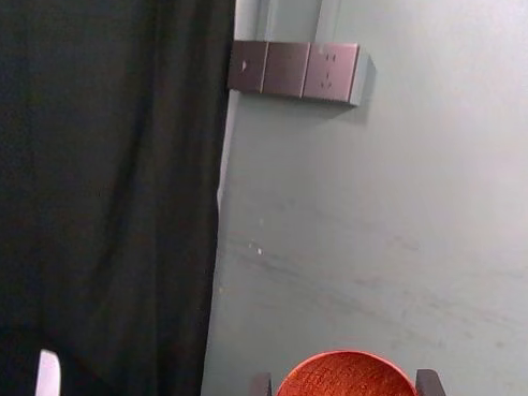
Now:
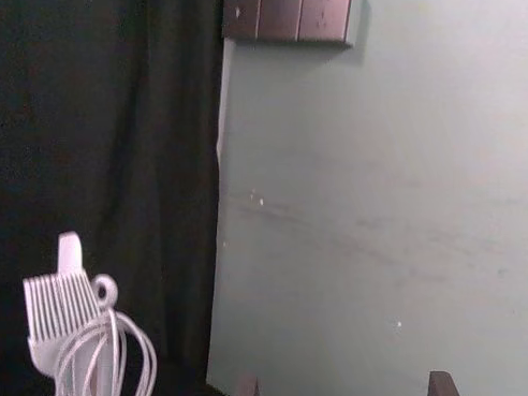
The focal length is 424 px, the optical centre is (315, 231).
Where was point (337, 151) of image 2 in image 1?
[337, 209]
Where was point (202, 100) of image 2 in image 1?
[204, 148]
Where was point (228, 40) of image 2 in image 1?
[233, 91]
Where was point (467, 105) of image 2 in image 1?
[469, 175]
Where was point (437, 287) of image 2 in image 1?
[434, 353]
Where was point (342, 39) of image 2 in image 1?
[346, 100]
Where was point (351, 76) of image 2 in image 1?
[354, 136]
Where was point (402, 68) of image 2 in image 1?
[406, 132]
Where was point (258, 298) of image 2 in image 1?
[251, 348]
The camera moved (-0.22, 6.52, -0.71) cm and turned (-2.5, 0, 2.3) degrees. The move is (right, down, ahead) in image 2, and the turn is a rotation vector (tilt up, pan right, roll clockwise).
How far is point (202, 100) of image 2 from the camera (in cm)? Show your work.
Same point in image 1: (204, 148)
Lens distortion: small
Corrected for the turn = (204, 148) rotated by (2.5, 0, -2.3) degrees = (199, 133)
Disparity in y = 133 - 100 = 33 px
Pixels from centre = 133 - 231 = -98 px
Depth = (focal length · move down - pixels from centre · move ahead) / disparity = (424 · 6.52 - (-98) · (-0.71)) / 33 = (2764.48 - 69.58) / 33 = 2694.9 / 33 = 81.7 cm
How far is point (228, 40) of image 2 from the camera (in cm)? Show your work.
Same point in image 1: (233, 91)
Lens distortion: small
Corrected for the turn = (233, 91) rotated by (2.5, 0, -2.3) degrees = (226, 74)
Disparity in y = 74 - 40 = 34 px
Pixels from centre = 74 - 231 = -157 px
Depth = (focal length · move down - pixels from centre · move ahead) / disparity = (424 · 6.52 - (-157) · (-0.71)) / 34 = (2764.48 - 111.47) / 34 = 2653.01 / 34 = 78.0 cm
